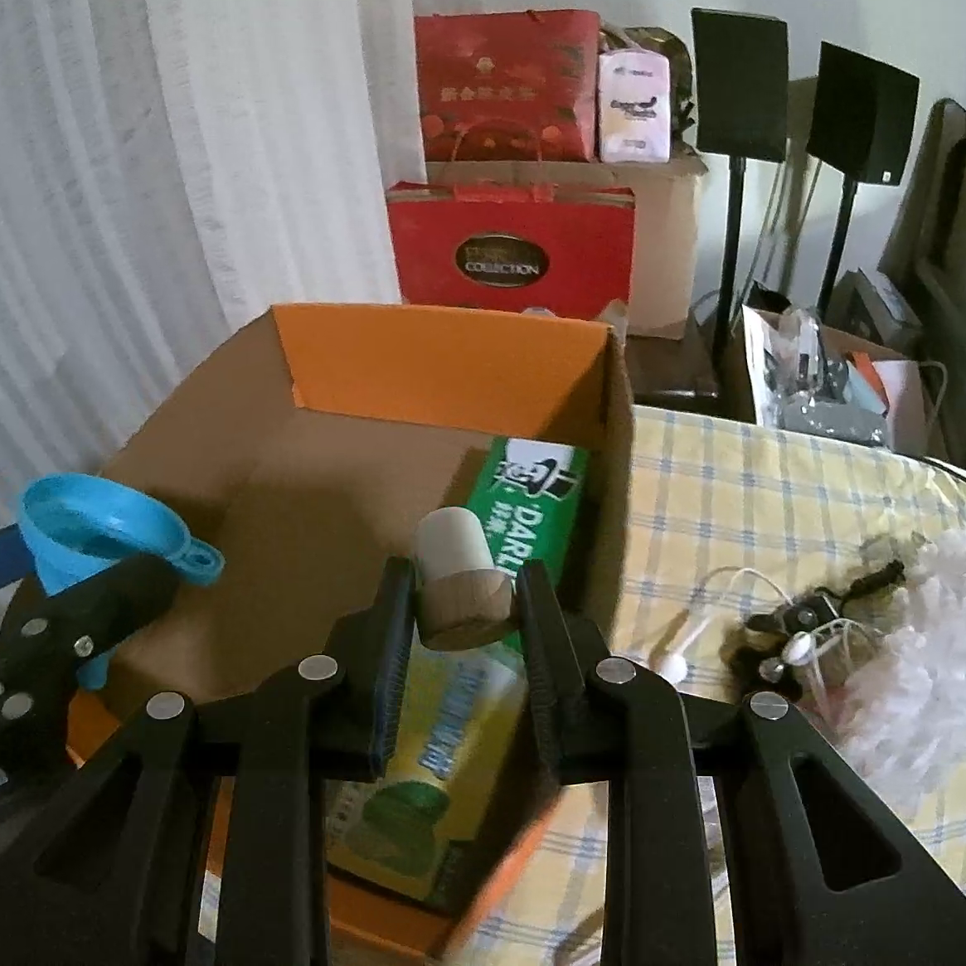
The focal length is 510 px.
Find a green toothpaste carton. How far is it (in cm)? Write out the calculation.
Position in the image: (519, 526)
Edges: (469, 494), (576, 519)
Size in pixels = √((576 - 469)² + (519 - 494)²) = 110 px
Real size ≈ 5.5 cm
Depth = focal length × real size / size in pixels = 510 × 5.5 / 110 = 25.5 cm
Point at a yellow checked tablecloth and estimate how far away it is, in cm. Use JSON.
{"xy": [766, 486], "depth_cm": 29.2}
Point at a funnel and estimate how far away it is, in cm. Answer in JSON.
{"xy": [94, 526], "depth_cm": 13.1}
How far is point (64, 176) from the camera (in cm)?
24.0
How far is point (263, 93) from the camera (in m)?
0.305
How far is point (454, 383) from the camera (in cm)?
32.6
